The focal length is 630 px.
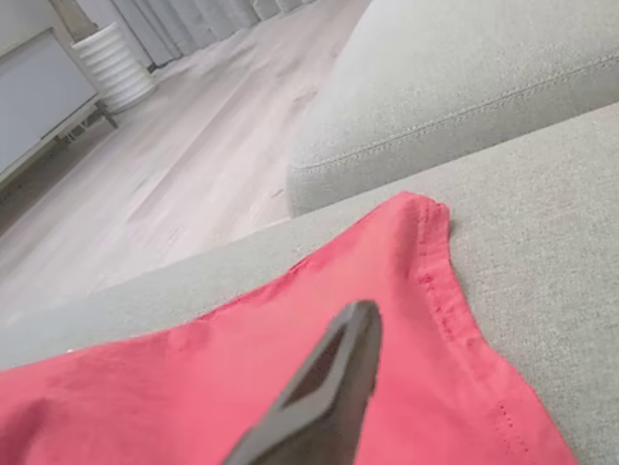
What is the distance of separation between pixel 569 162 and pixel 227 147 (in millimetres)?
1925

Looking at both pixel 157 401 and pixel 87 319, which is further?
pixel 87 319

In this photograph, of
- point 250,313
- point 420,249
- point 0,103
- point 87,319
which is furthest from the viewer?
point 0,103

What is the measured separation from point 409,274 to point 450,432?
0.342 feet

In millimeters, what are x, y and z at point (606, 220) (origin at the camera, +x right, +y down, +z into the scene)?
(141, -7, 283)

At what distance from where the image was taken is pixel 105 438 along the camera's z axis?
31.5 cm

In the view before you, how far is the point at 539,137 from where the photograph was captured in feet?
1.349

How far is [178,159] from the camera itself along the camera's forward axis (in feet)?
7.845

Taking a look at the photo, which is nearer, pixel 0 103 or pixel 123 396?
pixel 123 396

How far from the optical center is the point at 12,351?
55.5 centimetres

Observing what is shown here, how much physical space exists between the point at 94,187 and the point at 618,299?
255.5cm

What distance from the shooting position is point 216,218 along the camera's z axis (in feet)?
5.709

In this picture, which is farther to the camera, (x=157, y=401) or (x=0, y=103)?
(x=0, y=103)

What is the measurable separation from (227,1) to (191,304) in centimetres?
395.3

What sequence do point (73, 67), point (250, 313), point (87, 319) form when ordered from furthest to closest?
point (73, 67), point (87, 319), point (250, 313)

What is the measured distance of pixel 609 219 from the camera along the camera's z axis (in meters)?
0.282

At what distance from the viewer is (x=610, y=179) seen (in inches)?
12.19

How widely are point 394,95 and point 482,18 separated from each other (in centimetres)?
14.4

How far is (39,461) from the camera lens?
0.315 metres

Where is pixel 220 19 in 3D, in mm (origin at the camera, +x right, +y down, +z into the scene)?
(-504, -1285, 4191)

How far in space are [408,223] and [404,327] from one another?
0.263 ft

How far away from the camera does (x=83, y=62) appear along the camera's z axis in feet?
11.382

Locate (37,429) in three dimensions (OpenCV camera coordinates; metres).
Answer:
(-0.120, 0.091, 0.327)
